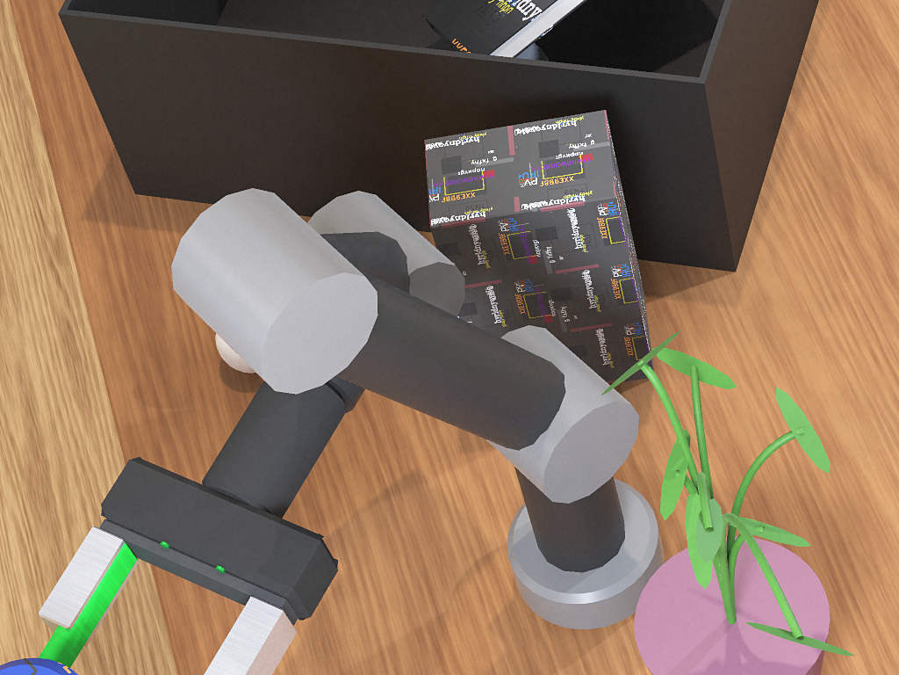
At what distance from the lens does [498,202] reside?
4.963ft

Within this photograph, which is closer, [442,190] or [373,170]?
[442,190]

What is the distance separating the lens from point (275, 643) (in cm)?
136.8

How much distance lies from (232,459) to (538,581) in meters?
0.210

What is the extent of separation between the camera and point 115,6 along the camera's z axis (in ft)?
5.654

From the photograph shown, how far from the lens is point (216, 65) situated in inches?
65.19

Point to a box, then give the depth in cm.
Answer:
(542, 235), 152.3 cm

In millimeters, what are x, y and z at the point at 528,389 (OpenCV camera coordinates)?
(39, 26, 1378)

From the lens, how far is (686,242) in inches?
65.26

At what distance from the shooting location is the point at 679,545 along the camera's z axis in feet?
5.116

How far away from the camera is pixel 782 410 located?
51.69 inches

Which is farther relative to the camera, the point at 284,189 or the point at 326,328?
the point at 284,189

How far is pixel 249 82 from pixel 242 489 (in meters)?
0.350

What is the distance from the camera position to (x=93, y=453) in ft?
9.347

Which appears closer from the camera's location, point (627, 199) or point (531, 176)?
point (531, 176)

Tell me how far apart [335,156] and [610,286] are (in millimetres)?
224

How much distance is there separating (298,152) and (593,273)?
0.799 feet

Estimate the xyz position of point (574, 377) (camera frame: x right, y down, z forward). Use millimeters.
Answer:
(64, 20, 1419)
